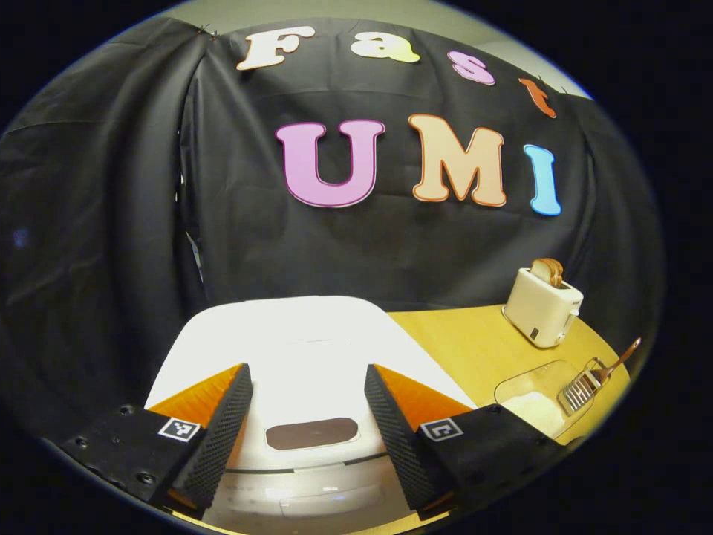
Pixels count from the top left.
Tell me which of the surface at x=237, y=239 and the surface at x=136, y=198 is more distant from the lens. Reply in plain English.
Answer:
the surface at x=237, y=239
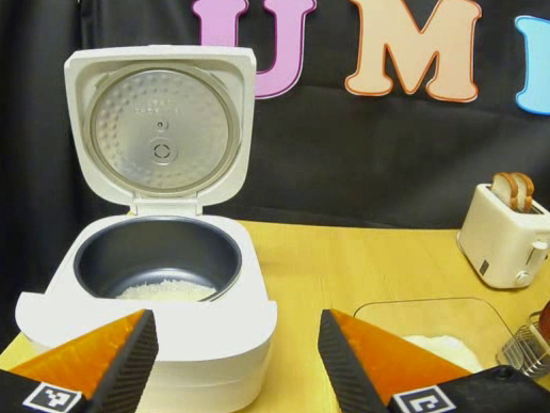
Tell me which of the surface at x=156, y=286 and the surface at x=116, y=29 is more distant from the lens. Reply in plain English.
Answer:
the surface at x=116, y=29
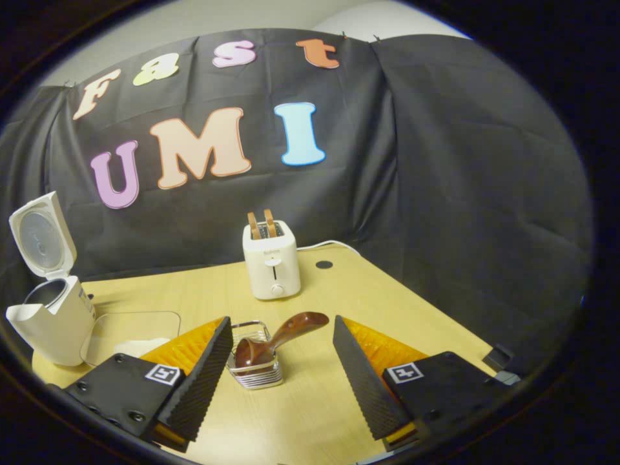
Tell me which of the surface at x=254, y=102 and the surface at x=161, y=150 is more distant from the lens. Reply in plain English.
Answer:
the surface at x=254, y=102
